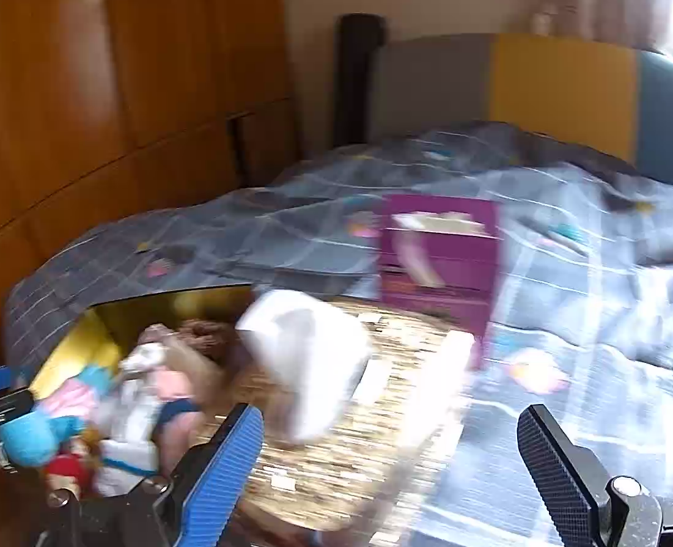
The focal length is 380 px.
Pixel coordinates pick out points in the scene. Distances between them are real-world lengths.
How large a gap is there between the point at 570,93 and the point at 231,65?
1.102 meters

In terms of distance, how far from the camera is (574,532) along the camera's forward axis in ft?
0.185

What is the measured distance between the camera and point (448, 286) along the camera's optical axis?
0.907ft

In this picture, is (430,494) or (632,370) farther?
(632,370)

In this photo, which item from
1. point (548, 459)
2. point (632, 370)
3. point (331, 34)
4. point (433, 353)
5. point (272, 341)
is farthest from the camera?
point (331, 34)

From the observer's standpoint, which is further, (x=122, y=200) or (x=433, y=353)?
(x=122, y=200)

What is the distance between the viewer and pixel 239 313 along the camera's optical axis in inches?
16.77

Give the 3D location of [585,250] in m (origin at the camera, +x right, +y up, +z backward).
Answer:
(0.381, 0.042, -0.488)

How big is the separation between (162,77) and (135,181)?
342mm

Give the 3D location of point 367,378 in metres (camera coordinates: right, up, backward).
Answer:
(0.016, -0.056, -0.198)

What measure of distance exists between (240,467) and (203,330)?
0.336m

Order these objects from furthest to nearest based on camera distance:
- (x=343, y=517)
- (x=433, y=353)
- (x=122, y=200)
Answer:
(x=122, y=200)
(x=433, y=353)
(x=343, y=517)

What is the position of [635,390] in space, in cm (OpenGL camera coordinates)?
(27.6, -10.5, -25.5)

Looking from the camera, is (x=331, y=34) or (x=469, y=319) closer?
(x=469, y=319)

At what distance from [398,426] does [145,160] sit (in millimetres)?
1143

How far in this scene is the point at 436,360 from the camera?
207mm

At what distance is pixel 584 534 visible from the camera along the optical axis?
52 mm

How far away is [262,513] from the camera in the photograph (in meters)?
0.141

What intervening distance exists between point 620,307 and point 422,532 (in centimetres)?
34.5

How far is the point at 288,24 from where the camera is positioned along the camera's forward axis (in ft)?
4.373

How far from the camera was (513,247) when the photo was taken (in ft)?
1.612

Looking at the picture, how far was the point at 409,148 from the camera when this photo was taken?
790 millimetres

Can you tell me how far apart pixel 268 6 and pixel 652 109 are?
1.382 m
